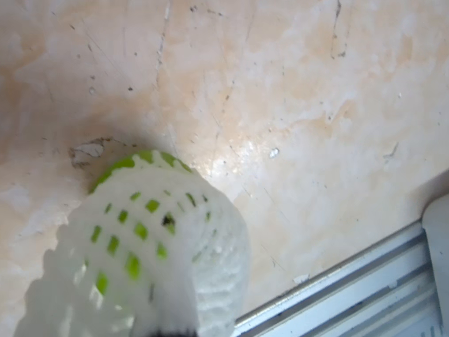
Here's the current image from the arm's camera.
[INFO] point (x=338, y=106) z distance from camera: 24cm.
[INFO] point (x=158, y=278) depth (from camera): 8cm.
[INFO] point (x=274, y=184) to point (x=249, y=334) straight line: 11cm.
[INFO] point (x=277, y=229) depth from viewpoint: 24cm.
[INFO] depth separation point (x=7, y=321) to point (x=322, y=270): 10cm.
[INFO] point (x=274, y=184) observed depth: 23cm.
